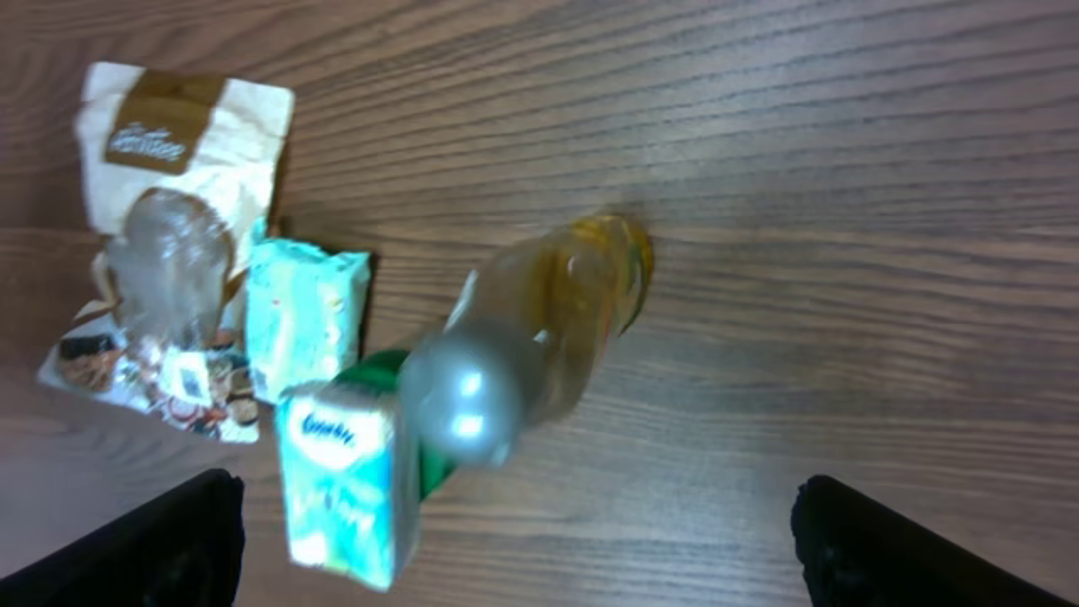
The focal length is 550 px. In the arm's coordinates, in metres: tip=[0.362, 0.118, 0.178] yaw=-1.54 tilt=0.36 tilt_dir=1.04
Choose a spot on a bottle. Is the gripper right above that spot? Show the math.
Bottle: at (496, 373)
Where the gripper would land: (651, 290)
Error right in the picture ≈ -0.017 m
Error up in the picture ≈ 0.013 m (measured parallel to the ground, though from here the point appears below the landing spot)
Picture right, in the arm's axes = (cos(yaw), sin(yaw)) = (cos(-1.54), sin(-1.54)) = (0.031, -1.000)
Picture up, in the arm's axes = (-sin(yaw), cos(yaw)) = (1.000, 0.031)
Move = error right × picture right + error up × picture up = -0.017 × (0.031, -1.000) + 0.013 × (1.000, 0.031) = (0.012, 0.017) m
Goal = tip + move = (0.362, 0.118) + (0.012, 0.017) = (0.374, 0.135) m
Length of the move = √(0.012² + 0.017²) = 0.021 m
Lined up (within 0.02 m)? 0.021 ≥ 0.02, so no
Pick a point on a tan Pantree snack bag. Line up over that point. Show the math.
Tan Pantree snack bag: at (181, 134)
Where the gripper would land: (651, 290)
Error right in the picture ≈ -0.267 m
Error up in the picture ≈ 0.075 m
Picture right, in the arm's axes = (cos(yaw), sin(yaw)) = (cos(-1.54), sin(-1.54)) = (0.031, -1.000)
Picture up, in the arm's axes = (-sin(yaw), cos(yaw)) = (1.000, 0.031)
Move = error right × picture right + error up × picture up = -0.267 × (0.031, -1.000) + 0.075 × (1.000, 0.031) = (0.067, 0.269) m
Goal = tip + move = (0.362, 0.118) + (0.067, 0.269) = (0.429, 0.387) m
Length of the move = √(0.067² + 0.269²) = 0.277 m
Lined up before moving (within 0.02 m)? 0.277 ≥ 0.02, so no
